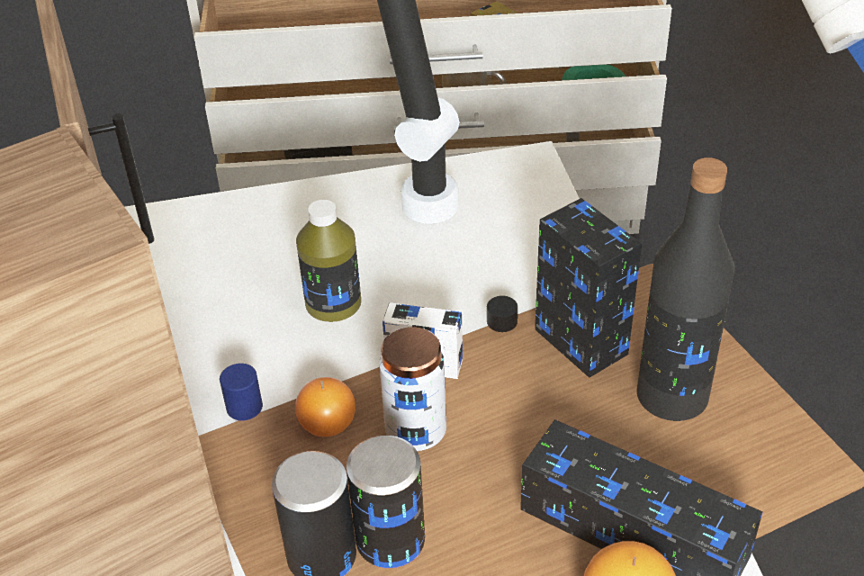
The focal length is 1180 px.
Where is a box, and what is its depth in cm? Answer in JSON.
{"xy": [635, 504], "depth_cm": 106.3}
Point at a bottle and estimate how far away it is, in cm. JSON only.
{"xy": [328, 265], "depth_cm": 128.8}
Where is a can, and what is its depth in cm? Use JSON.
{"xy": [386, 500], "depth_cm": 102.9}
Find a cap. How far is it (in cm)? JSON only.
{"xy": [502, 313], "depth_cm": 131.4}
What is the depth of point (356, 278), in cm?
133.3
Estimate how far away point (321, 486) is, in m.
1.026
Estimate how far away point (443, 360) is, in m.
1.153
